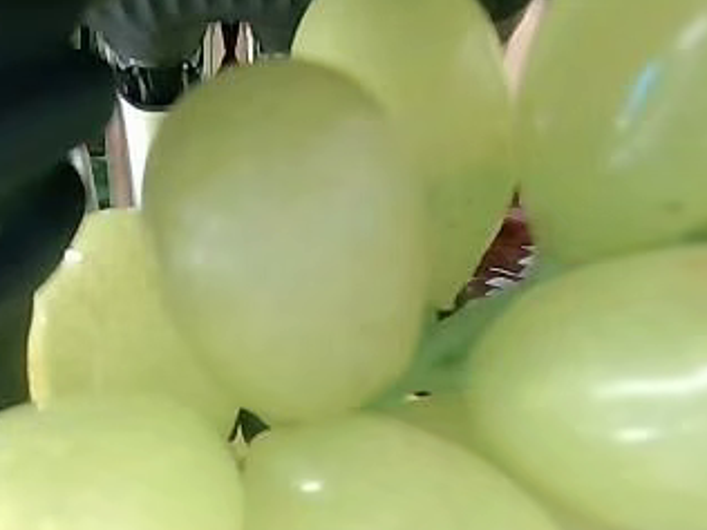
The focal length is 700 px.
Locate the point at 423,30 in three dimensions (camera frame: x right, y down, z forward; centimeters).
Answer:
(0.7, -2.5, 8.9)

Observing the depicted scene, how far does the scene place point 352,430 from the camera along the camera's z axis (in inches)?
2.87

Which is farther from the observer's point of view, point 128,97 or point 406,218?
point 128,97

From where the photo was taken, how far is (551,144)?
3.16 inches

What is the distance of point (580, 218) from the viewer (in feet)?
0.262

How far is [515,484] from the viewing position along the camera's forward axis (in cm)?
7.3

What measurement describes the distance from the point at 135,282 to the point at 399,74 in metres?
0.038

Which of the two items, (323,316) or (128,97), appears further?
(128,97)

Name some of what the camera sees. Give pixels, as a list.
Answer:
- grapes (394,486)

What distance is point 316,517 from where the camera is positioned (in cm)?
6.6

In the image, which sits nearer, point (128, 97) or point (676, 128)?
point (676, 128)

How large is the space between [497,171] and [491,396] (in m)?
0.029

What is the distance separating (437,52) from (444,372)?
3.5 cm

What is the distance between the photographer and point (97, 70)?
0.204 feet

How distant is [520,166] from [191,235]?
37 mm

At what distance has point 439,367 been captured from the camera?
0.084 m

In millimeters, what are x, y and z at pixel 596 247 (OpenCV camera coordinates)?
(23, -1, 81)

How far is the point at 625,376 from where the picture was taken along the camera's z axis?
0.068m
